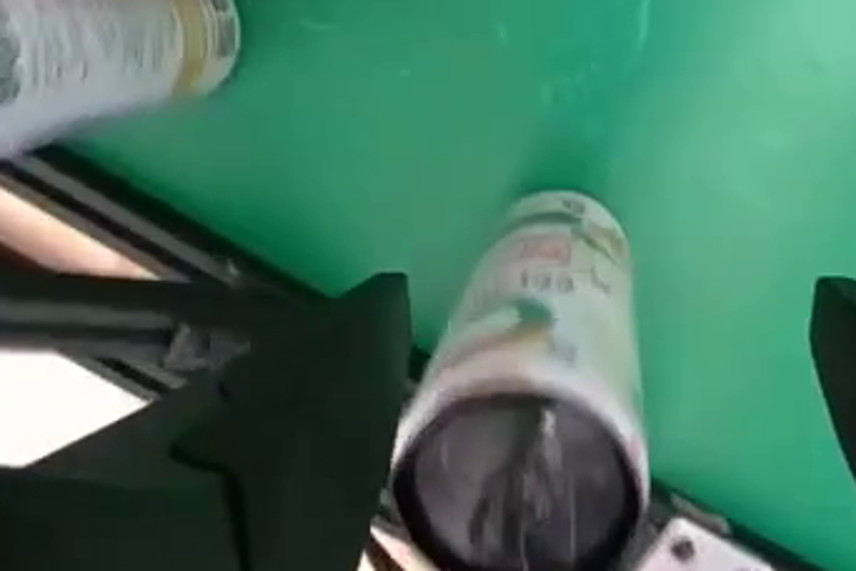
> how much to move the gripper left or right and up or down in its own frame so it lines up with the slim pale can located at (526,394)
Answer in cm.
1.3 centimeters left and 4.5 centimeters down
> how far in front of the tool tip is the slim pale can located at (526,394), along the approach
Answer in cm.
about 4.3 centimeters
